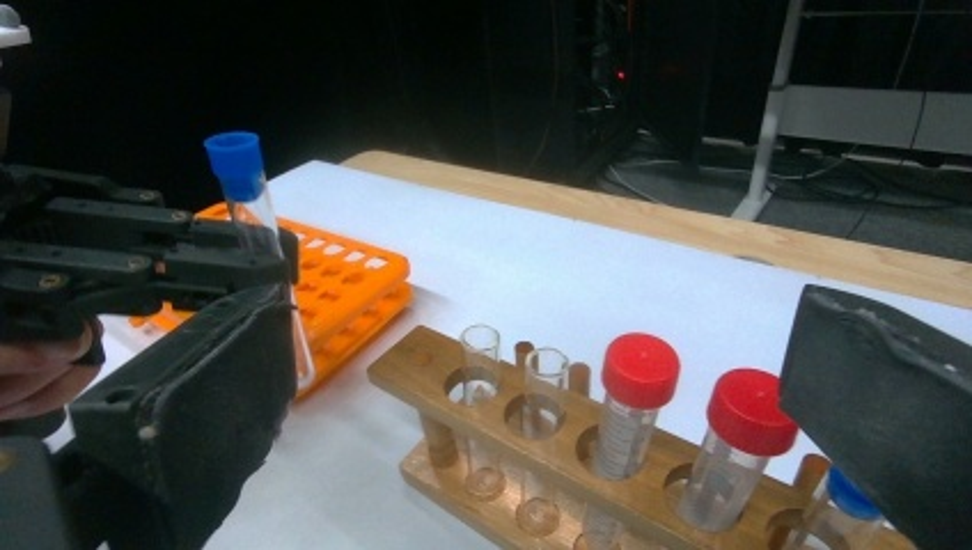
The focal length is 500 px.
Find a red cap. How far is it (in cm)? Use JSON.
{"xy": [638, 374], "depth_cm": 13.5}
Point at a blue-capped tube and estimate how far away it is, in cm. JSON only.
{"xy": [234, 154], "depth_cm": 16.1}
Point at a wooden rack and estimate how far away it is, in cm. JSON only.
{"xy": [416, 372], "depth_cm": 20.9}
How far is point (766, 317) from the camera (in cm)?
33.5
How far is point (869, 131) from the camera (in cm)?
140.4
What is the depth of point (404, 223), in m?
0.505
